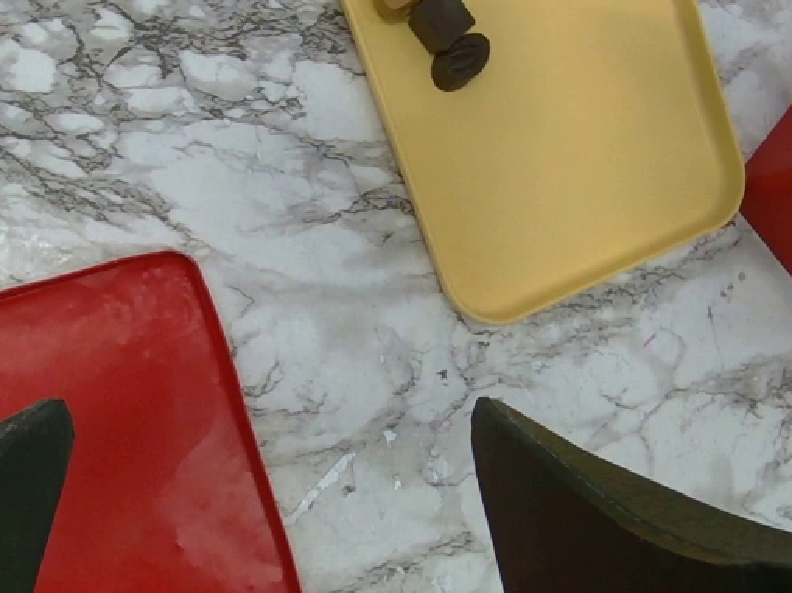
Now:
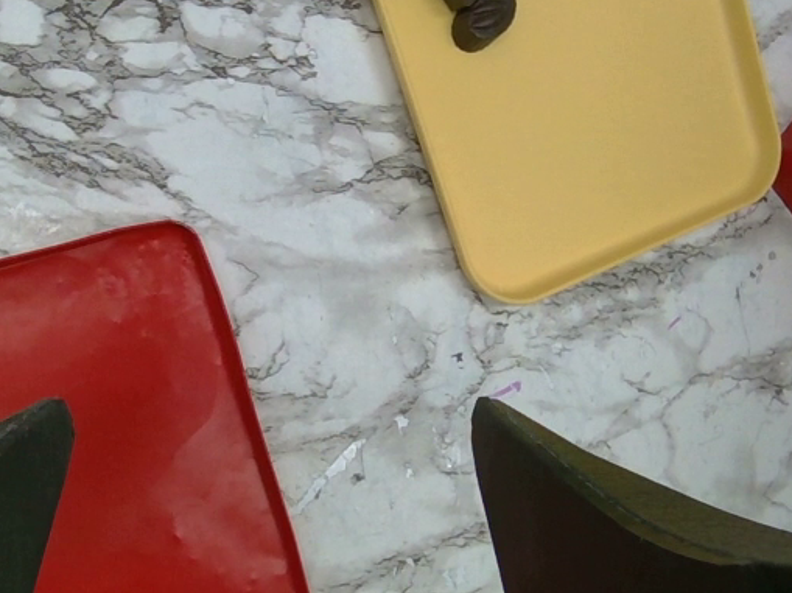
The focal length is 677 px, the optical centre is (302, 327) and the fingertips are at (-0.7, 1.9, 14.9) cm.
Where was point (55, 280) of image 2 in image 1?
[65, 306]
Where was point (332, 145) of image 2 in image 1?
[320, 179]
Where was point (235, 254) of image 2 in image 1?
[232, 280]
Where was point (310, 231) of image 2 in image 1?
[301, 258]
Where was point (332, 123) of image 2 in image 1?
[320, 159]
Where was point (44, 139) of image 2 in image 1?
[55, 177]
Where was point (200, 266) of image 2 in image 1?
[199, 292]
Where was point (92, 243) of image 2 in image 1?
[99, 272]
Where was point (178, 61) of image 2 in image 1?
[178, 104]
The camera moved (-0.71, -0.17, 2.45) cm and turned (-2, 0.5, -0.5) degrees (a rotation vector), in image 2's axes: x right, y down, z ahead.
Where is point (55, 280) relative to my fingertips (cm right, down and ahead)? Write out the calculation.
In image 1: (65, 306)
Lens distortion: small
Corrected for the turn = (65, 306) rotated by (2, -0.5, 0.5) degrees = (58, 280)
Shift in x = 58 - 55 = 3 px, too small to triangulate
Estimated depth ≈ 30.3 cm
Right of the camera = (x - centre x) * depth / focal length = (55 - 302) * 30.3 / 677 = -11.1 cm
Down from the camera = (y - centre y) * depth / focal length = (280 - 327) * 30.3 / 677 = -2.1 cm
Offset = (right, down, depth) - fingertips = (-11.1, -2.1, 30.3) - (-0.7, 1.9, 14.9) = (-10.4, -4.0, 15.4) cm
Is that point where the fingertips would close? no
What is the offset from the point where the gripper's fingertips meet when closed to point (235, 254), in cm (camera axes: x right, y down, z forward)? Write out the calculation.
In image 1: (232, 280)
Lens distortion: small
Corrected for the turn = (232, 280) rotated by (2, -0.5, 0.5) degrees = (226, 255)
Shift in x = 226 - 235 = -9 px, too small to triangulate
Estimated depth ≈ 32.6 cm
Right of the camera = (x - centre x) * depth / focal length = (235 - 302) * 32.6 / 677 = -3.2 cm
Down from the camera = (y - centre y) * depth / focal length = (254 - 327) * 32.6 / 677 = -3.5 cm
Offset = (right, down, depth) - fingertips = (-3.2, -3.5, 32.6) - (-0.7, 1.9, 14.9) = (-2.5, -5.4, 17.7) cm
Is that point where the fingertips would close? no
